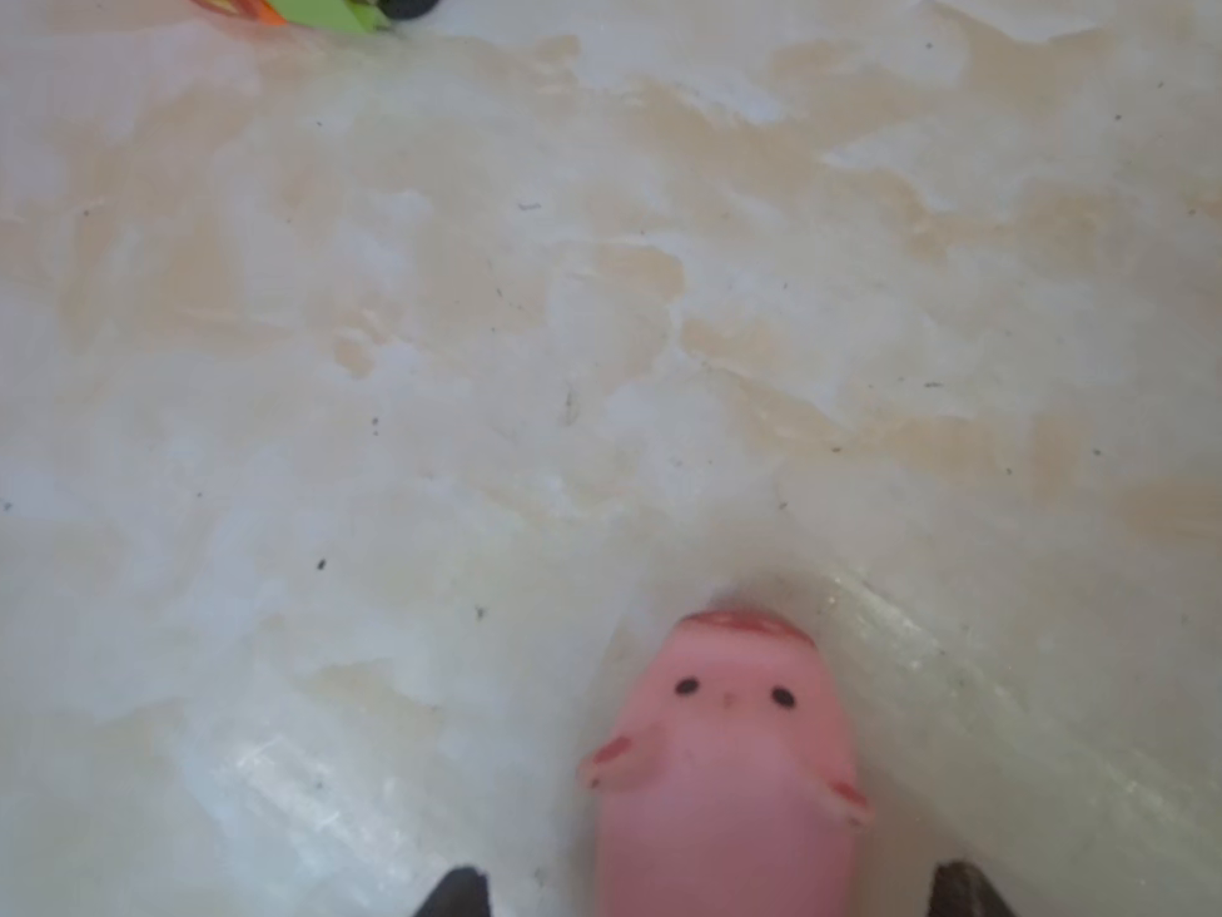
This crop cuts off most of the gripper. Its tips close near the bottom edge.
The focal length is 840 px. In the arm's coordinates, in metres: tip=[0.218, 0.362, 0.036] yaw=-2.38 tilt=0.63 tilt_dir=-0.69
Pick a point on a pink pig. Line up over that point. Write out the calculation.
Pink pig: at (724, 766)
Going straight down, the gripper lands at: (695, 909)
Error right in the picture: about 0.003 m
Error up in the picture: about 0.015 m
Picture right, in the arm's axes = (cos(yaw), sin(yaw)) = (cos(-2.38), sin(-2.38)) = (-0.724, -0.690)
Picture up, in the arm's axes = (-sin(yaw), cos(yaw)) = (0.690, -0.724)
Move = error right * picture right + error up * picture up = 0.003 * (-0.724, -0.690) + 0.015 * (0.690, -0.724) = (0.008, -0.013) m
New position = tip + move = (0.218, 0.362) + (0.008, -0.013) = (0.226, 0.349) m
Distance to move = sqrt(0.008^2 + (-0.013)^2) = 0.015 m
Already lined up (within 0.02 m)? 0.015 < 0.02, so yes
